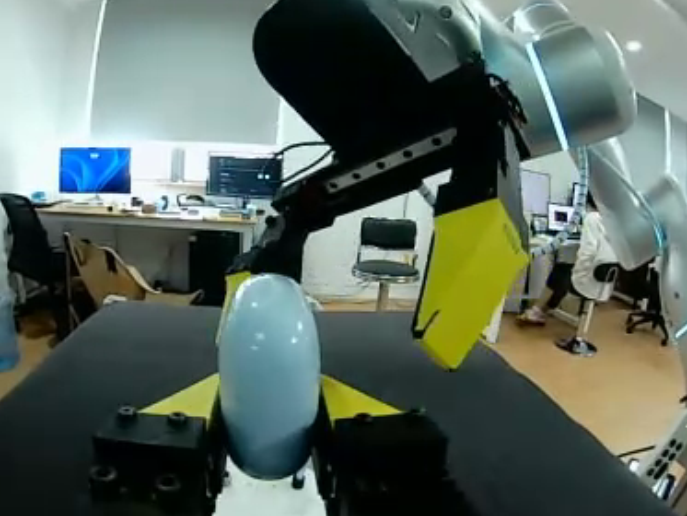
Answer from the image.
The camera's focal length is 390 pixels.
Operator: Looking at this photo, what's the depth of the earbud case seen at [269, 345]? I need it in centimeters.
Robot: 9 cm.
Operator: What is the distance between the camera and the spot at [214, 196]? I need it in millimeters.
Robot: It's roughly 2367 mm from the lens.
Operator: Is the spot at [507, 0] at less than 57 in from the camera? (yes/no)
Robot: no
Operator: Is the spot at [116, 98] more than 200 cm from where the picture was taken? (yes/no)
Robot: yes
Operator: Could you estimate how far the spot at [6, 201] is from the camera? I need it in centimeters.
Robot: Approximately 148 cm.
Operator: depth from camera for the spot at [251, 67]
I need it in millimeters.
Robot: Close to 2567 mm.
